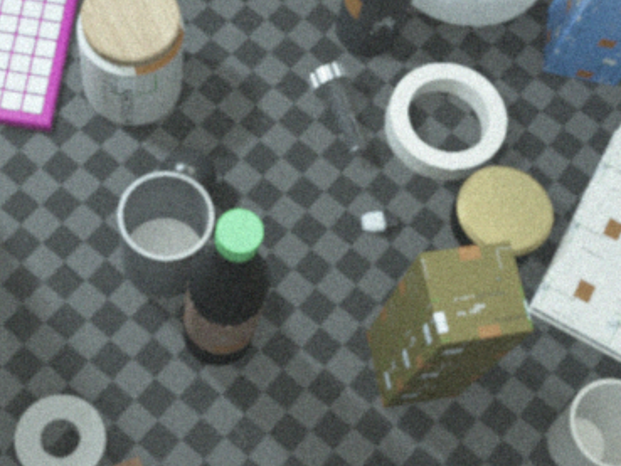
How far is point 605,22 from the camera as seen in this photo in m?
0.982

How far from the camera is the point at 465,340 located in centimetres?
74.4

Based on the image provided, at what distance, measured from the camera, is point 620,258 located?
3.241 feet

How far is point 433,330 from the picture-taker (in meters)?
0.755

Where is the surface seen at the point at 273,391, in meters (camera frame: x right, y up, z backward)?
(-0.031, -0.133, -0.912)

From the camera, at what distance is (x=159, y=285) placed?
35.35 inches

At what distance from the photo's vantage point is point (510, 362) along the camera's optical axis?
3.120 feet

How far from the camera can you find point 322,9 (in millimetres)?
1058

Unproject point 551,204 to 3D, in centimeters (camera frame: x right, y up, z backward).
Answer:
(21.0, 2.4, -97.8)

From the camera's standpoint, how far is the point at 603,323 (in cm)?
96.2
